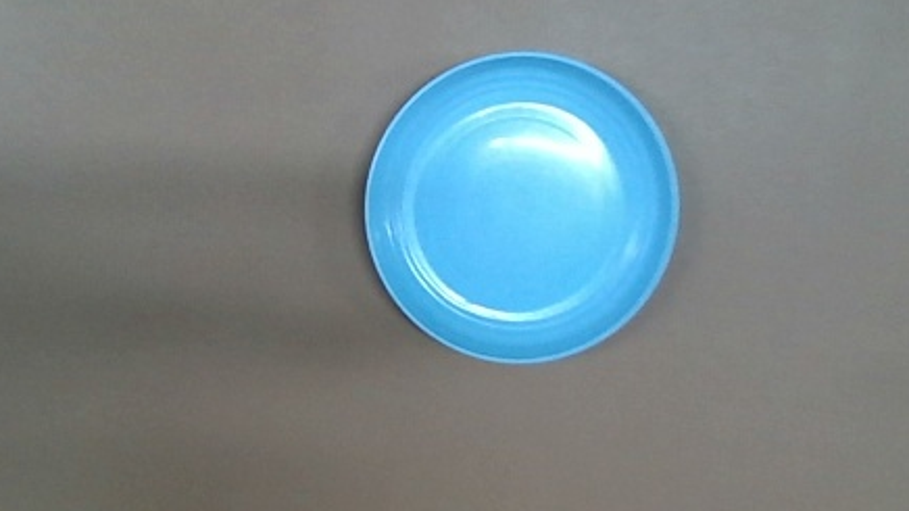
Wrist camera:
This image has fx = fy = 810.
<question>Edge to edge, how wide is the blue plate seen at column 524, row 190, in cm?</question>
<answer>20 cm.</answer>
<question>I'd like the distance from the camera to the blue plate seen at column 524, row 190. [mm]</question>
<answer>524 mm.</answer>
